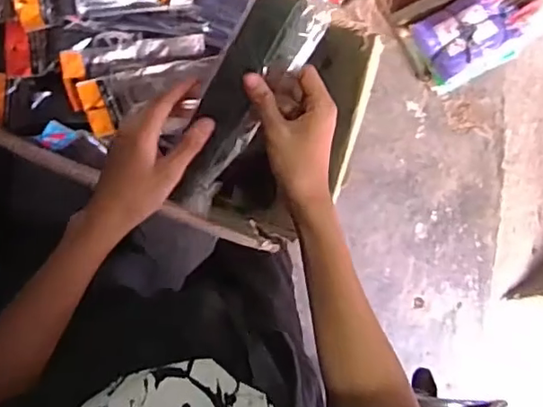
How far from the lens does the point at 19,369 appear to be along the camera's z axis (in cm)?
47.5

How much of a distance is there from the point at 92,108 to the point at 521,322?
1479 mm

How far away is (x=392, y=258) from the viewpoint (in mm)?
1676

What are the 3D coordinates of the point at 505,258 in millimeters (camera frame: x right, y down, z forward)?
(683, 158, 1752)

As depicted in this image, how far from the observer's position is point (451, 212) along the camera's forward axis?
170.3cm

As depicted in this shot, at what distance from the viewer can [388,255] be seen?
5.487 feet

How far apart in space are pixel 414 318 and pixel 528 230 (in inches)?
17.47

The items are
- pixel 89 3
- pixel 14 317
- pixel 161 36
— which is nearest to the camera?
pixel 14 317

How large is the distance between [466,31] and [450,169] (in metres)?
0.400

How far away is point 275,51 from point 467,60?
110.3 cm

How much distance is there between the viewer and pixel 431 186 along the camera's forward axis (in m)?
1.677

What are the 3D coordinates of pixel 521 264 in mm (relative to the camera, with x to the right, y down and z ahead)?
(738, 178, 1775)

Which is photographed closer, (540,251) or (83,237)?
(83,237)

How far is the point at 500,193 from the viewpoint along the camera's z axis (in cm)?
173.1

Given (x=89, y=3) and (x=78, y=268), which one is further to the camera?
(x=89, y=3)

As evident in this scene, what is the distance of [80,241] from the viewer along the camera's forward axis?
19.95 inches

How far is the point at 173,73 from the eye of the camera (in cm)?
86.8

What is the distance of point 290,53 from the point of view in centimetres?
52.0

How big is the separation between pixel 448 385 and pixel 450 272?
1.115 feet

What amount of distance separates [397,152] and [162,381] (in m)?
1.323

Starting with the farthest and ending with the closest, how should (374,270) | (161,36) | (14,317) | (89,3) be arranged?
(374,270), (161,36), (89,3), (14,317)

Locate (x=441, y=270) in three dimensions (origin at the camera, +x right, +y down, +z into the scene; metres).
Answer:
(0.485, 0.189, 1.711)
